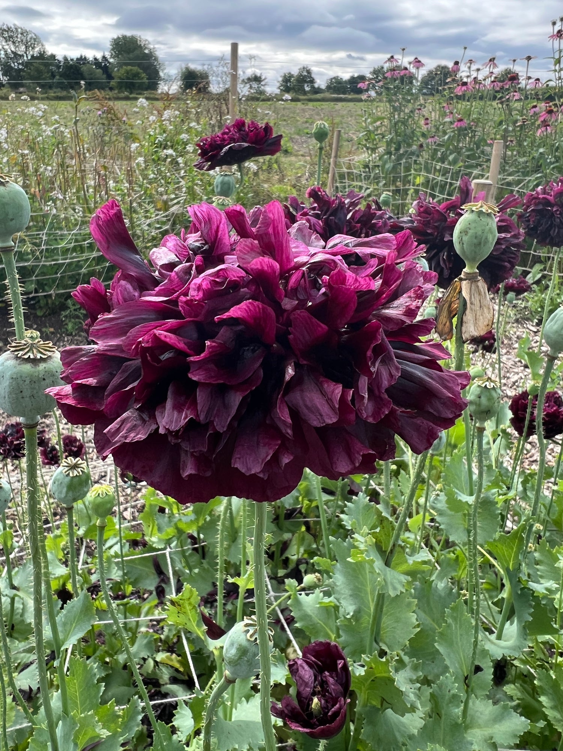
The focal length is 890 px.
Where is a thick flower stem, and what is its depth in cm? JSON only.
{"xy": [476, 567], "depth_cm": 59.9}
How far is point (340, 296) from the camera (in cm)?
40.8
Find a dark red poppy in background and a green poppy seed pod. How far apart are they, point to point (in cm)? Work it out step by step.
Dark red poppy in background: at (237, 145), depth: about 104.9 cm
Green poppy seed pod: at (475, 233), depth: about 57.3 cm
Difference across the image: about 25.2 cm
Depth difference = 104.9 - 57.3 = 47.6 cm
Straight-line distance = sqrt(difference across the image^2 + depth difference^2) = sqrt(25.2^2 + 47.6^2) = 53.9 cm
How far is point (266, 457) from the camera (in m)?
0.400
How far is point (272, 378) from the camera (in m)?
0.421
